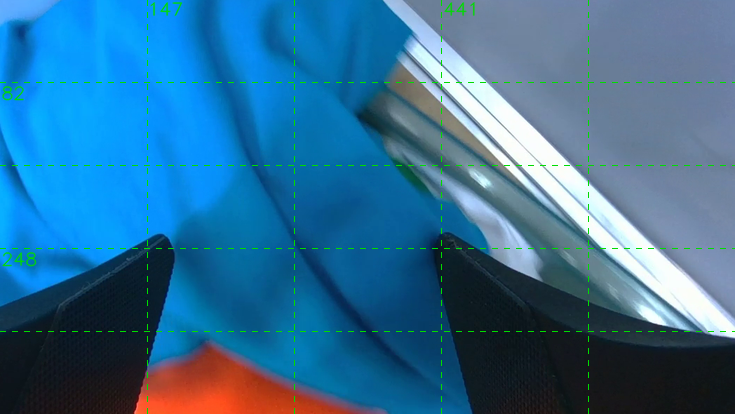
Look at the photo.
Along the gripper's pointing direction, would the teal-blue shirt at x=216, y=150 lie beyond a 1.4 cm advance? yes
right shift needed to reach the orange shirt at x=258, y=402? no
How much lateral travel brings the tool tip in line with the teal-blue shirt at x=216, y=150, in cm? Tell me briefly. Measured left/right from the fingertips, the teal-blue shirt at x=216, y=150 sits 3.1 cm left.
